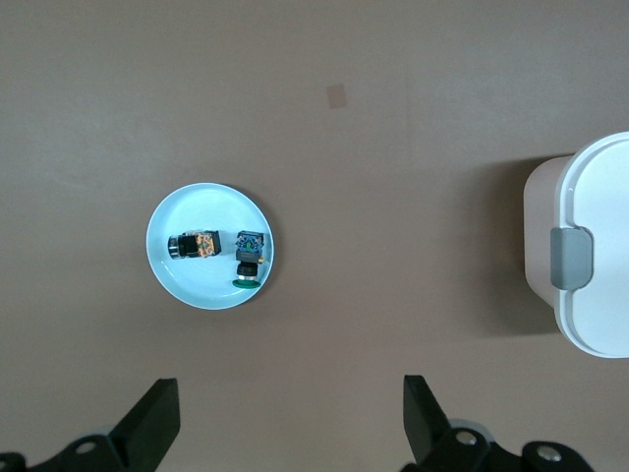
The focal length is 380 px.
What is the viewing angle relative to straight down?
11°

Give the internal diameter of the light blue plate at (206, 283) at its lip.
17.3 centimeters

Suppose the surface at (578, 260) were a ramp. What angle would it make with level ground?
1°

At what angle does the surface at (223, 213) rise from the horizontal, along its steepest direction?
2°

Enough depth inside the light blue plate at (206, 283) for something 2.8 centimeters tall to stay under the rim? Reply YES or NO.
NO

